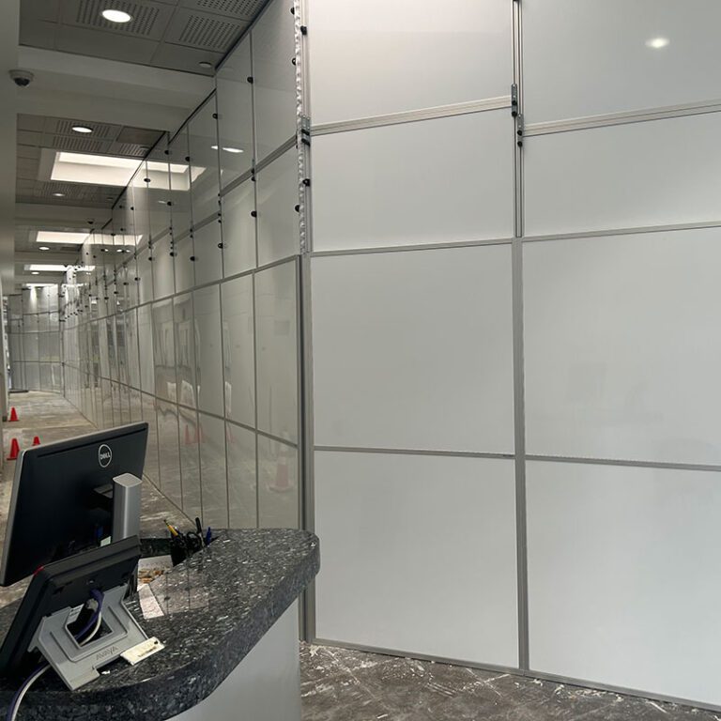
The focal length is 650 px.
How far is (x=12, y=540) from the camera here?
1489mm

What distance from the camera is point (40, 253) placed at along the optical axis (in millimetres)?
13477

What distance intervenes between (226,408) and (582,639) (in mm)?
2812

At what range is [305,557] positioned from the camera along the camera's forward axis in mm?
1894

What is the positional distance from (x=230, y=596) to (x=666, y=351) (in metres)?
2.11

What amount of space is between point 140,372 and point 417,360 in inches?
209

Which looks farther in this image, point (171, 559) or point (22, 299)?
point (22, 299)

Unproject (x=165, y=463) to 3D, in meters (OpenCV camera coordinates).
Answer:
(-1.99, 1.05, 6.63)

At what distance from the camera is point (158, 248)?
6586mm

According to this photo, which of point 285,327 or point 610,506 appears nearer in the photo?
point 610,506

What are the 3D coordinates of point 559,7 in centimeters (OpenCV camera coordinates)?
(88, -156, 287)

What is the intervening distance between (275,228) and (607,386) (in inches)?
80.5

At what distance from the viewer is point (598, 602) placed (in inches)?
116

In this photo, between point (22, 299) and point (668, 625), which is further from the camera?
point (22, 299)

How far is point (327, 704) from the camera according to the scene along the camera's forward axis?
9.55 feet

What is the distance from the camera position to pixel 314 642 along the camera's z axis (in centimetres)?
347

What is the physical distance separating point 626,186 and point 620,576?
1.72 metres

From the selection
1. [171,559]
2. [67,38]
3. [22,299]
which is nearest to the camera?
[171,559]

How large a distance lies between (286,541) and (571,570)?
160 cm

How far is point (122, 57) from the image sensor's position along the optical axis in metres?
4.53

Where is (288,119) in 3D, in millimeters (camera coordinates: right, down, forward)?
(-393, -1318, 3551)

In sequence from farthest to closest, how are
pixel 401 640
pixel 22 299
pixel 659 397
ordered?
1. pixel 22 299
2. pixel 401 640
3. pixel 659 397

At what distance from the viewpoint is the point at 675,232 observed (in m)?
2.73
